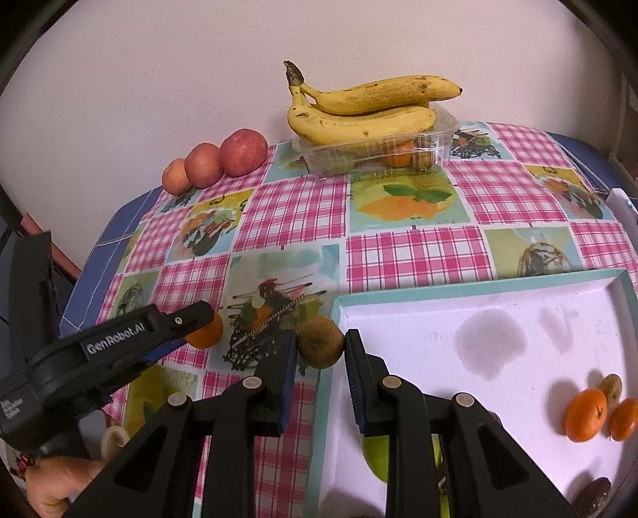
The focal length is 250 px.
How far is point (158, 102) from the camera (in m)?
0.315
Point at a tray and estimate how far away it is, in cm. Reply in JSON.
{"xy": [478, 318], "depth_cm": 14.8}
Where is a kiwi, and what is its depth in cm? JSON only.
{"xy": [321, 348], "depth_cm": 11.4}
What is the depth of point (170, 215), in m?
0.365
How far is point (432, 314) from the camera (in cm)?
16.1
